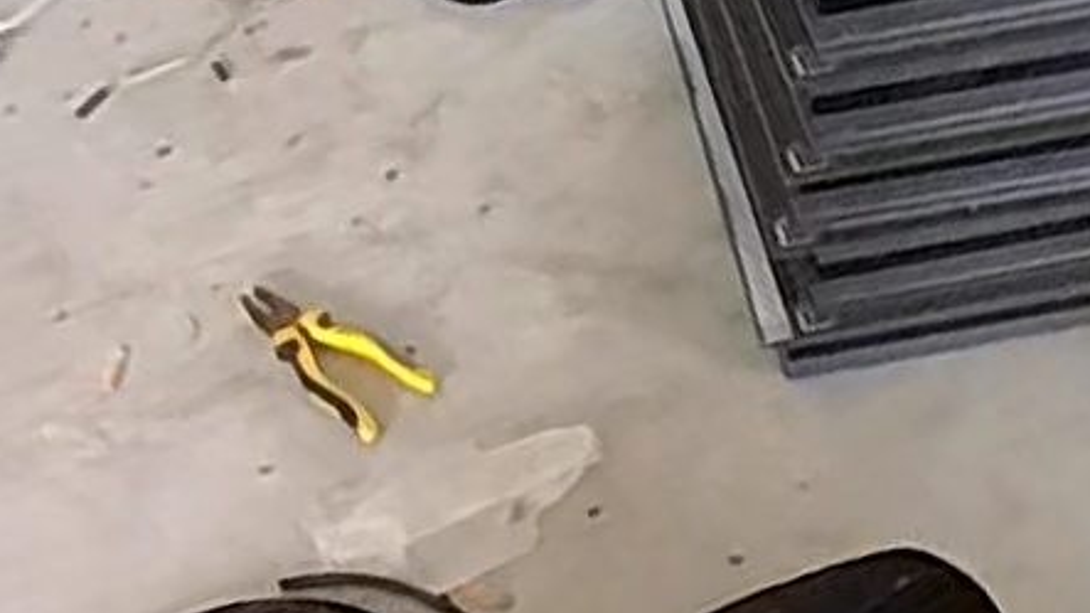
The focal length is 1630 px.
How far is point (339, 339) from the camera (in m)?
1.278
